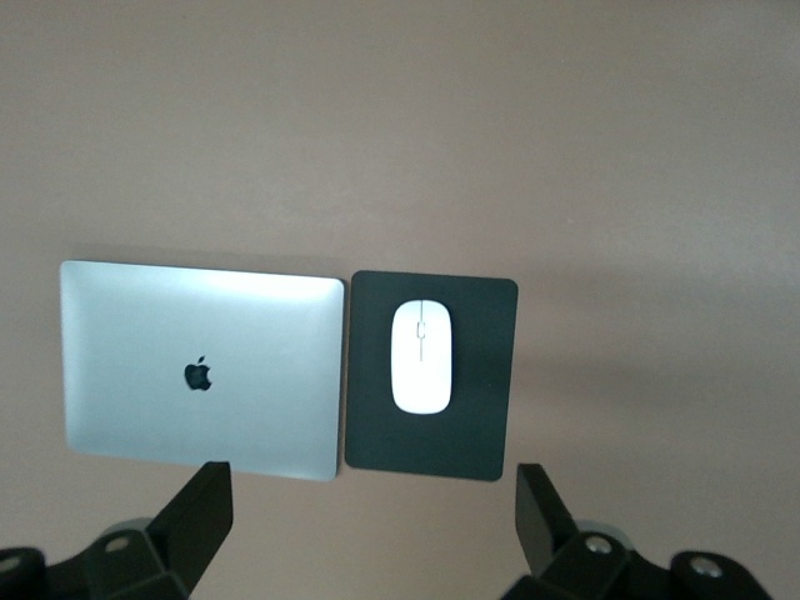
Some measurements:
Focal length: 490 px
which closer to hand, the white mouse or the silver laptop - The white mouse.
